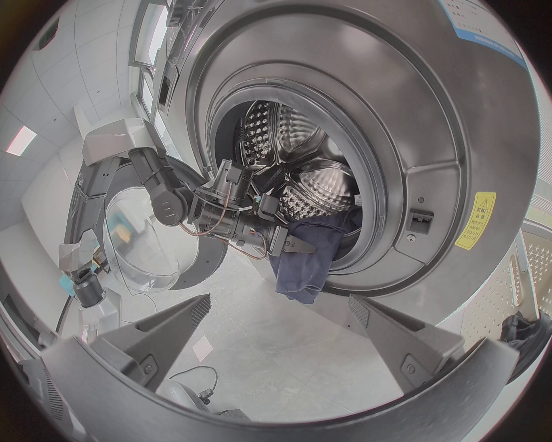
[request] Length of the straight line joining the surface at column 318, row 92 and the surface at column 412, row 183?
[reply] 10.3cm
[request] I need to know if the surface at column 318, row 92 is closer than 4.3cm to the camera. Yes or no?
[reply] no
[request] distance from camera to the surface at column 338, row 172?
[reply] 43.6cm
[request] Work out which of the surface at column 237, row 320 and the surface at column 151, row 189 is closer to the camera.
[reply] the surface at column 151, row 189
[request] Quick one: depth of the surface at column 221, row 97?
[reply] 15.4cm
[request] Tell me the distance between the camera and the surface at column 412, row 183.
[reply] 8.9cm
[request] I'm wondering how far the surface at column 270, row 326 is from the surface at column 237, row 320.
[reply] 15.5cm
